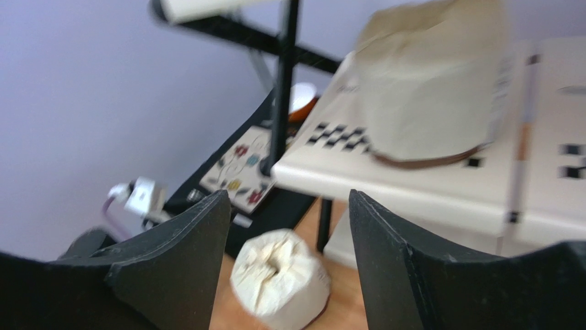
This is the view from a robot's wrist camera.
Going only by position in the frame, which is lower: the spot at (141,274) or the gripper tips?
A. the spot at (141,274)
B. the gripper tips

A. the spot at (141,274)

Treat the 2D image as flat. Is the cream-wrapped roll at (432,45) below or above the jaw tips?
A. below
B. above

B. above

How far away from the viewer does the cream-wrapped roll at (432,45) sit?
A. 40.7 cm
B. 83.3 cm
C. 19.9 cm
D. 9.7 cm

C. 19.9 cm

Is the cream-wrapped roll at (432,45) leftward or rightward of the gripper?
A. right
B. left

A. right

